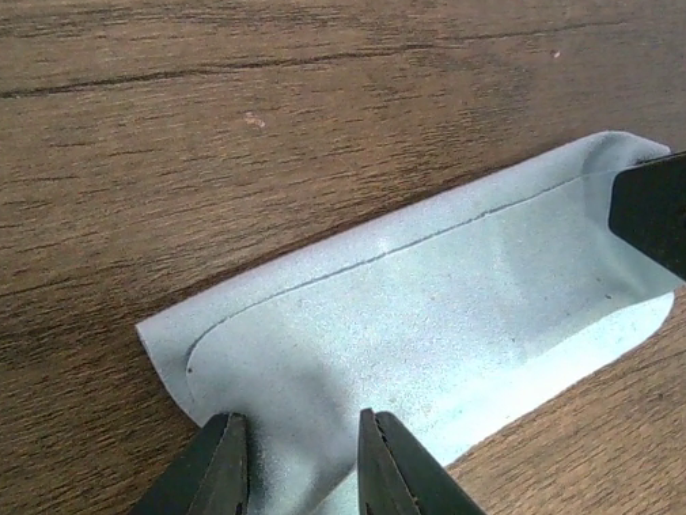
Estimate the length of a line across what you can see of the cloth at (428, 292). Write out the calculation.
Real span ≈ 5.5 cm
Endpoints: (389, 214), (496, 428)
Span in pixels = √((496 − 389)² + (428 − 214)²) = 239 px
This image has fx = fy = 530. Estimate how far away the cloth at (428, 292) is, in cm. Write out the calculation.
Distance = focal length × real span ÷ span in pixels = 530 × 5.5 ÷ 239 = 12.2 cm
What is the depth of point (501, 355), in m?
0.119
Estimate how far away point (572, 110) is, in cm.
13.5
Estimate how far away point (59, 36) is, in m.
0.091
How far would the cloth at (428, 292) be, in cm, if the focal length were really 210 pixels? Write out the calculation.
Distance = focal length × real span ÷ span in pixels = 210 × 5.5 ÷ 239 = 4.8 cm
